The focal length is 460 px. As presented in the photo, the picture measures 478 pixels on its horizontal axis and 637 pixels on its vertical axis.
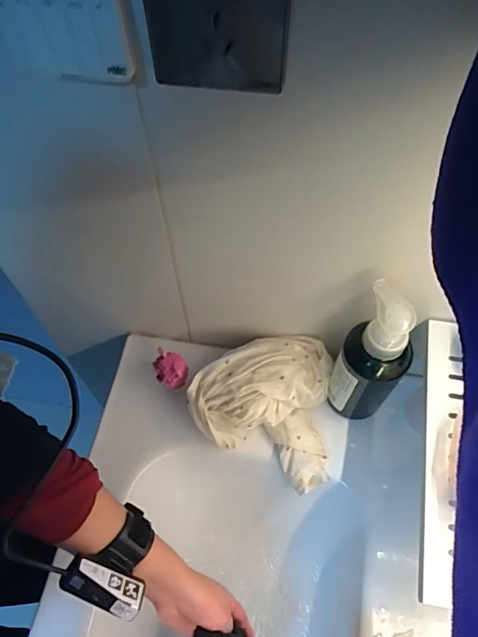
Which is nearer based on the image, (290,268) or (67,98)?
(67,98)

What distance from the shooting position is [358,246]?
0.517 m

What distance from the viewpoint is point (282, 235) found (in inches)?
19.20

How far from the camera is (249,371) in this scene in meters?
0.521

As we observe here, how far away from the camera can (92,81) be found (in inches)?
13.99

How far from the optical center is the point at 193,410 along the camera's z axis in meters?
0.527

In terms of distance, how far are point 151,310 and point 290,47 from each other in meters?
0.317

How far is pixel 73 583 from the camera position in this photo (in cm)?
34.4

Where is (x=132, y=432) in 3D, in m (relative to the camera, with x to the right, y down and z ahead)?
(-0.137, 0.150, 0.569)

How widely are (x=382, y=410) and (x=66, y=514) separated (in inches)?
16.12

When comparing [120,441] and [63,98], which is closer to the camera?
[63,98]

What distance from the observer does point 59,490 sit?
0.362 m

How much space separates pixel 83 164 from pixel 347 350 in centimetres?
30.3

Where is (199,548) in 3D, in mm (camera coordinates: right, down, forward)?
(-53, 310, 566)

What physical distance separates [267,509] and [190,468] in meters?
0.117

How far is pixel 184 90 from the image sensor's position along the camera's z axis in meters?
0.341

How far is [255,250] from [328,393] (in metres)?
0.199

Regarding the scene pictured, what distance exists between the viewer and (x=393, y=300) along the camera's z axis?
0.430 metres

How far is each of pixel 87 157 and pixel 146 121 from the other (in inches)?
3.02

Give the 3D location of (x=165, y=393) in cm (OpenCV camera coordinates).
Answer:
(-9.8, 10.2, 59.6)
